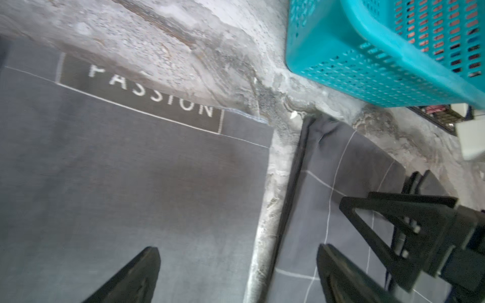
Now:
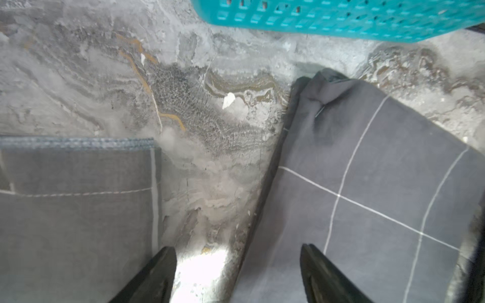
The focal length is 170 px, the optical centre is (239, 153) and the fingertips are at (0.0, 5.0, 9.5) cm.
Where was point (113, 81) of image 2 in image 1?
[239, 88]
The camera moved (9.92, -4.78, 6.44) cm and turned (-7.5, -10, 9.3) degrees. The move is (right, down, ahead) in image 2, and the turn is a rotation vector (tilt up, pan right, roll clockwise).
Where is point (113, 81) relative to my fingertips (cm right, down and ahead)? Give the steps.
Same point in image 1: (239, 88)
Lens distortion: small
Without the rotation = (239, 88) rotated by (7.5, 10, -9.3) degrees = (257, 59)
Disparity in x = 257 - 113 = 144 px
Pixels from centre = 257 - 239 = 18 px
Depth = (focal length * move right - pixels from centre * move ahead) / disparity = (170 * 9.92 - 18 * 6.44) / 144 = (1686.4 - 115.92) / 144 = 1570.48 / 144 = 10.9 cm
Right of the camera ≈ -8.1 cm
Down from the camera ≈ -4.3 cm
From the fingertips = (right, down, depth) - fingertips = (-8.1, -4.3, 10.9) - (0.0, 5.0, 9.5) = (-8.1, -9.3, 1.4) cm
Between the fingers? no
